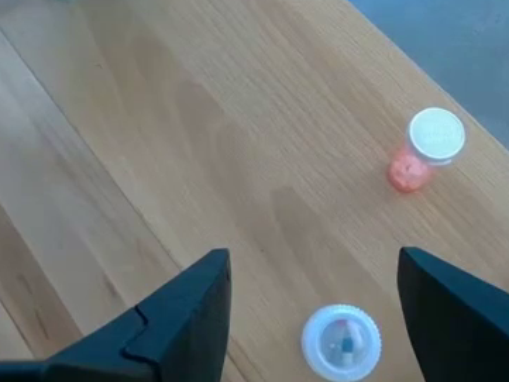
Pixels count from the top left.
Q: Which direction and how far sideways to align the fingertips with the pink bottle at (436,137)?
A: 64 millimeters to the right
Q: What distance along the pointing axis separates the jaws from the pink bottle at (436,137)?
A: 114 millimeters
